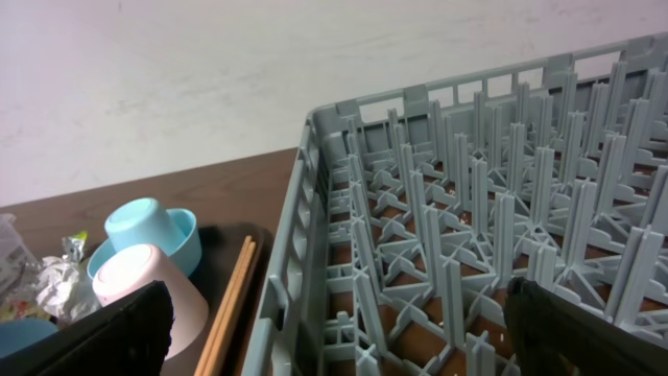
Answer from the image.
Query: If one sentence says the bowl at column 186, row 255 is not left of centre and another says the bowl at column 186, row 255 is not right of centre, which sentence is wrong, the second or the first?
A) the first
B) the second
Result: A
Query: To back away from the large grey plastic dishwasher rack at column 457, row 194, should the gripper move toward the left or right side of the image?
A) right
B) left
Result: B
